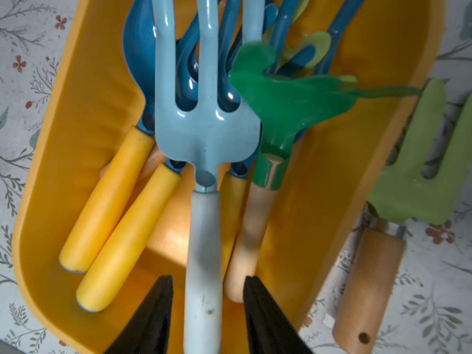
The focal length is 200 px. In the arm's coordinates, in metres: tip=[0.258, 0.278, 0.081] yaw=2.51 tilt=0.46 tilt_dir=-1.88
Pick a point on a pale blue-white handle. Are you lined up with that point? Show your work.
Pale blue-white handle: pixel (203, 275)
Spot straight below the gripper: (218, 262)
Error right in the image ≈ -0.009 m
Error up in the image ≈ -0.006 m
Image right, in the arm's axes = (cos(yaw), sin(yaw)) = (cos(2.51), sin(2.51)) = (-0.807, 0.590)
Image up, in the arm's axes = (-sin(yaw), cos(yaw)) = (-0.590, -0.807)
Move = error right × image right + error up × image up = -0.009 × (-0.807, 0.590) + (-0.006) × (-0.590, -0.807) = (0.011, 0.000) m
Target = tip + move = (0.258, 0.278) + (0.011, 0.000) = (0.269, 0.278) m
Distance to move = √(0.011² + 0.000²) = 0.011 m
Lined up (within 0.02 m)? 0.011 < 0.02, so yes
